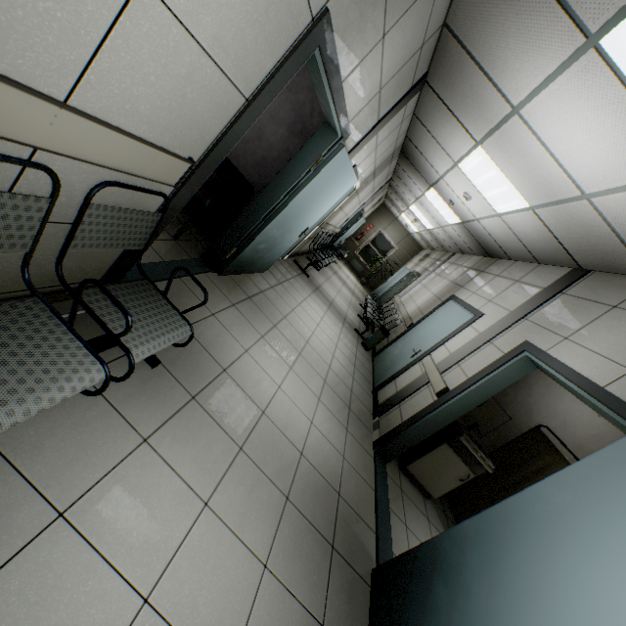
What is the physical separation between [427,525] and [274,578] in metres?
2.67

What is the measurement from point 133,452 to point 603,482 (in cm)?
259

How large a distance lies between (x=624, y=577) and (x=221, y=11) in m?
2.85

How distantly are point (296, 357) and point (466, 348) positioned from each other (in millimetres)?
2324

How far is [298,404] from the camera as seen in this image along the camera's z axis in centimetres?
329

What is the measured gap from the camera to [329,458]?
120 inches

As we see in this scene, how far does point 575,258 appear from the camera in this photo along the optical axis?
12.4 feet

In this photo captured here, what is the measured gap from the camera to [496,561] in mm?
1803

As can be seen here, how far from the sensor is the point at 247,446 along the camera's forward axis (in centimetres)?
233

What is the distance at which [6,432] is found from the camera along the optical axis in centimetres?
132

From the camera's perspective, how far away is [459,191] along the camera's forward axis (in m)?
5.41

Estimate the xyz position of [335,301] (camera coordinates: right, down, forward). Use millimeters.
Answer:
(565, -289, 8039)

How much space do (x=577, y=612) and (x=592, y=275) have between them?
11.5 feet

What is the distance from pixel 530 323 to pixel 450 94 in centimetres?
277

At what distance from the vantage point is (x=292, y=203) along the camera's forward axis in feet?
11.6

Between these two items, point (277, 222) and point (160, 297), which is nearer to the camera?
point (160, 297)

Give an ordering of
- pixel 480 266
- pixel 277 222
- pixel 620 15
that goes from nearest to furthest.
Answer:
1. pixel 620 15
2. pixel 277 222
3. pixel 480 266

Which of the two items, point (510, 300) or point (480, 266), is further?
point (480, 266)

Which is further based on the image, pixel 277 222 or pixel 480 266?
pixel 480 266

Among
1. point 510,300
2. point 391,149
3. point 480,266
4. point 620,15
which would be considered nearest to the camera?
point 620,15

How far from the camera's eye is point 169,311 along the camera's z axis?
1.90 metres

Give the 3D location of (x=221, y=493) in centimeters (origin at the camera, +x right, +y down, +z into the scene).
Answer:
(-56, 110, 190)

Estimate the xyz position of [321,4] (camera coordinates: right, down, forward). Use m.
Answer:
(0.04, -1.49, 1.51)
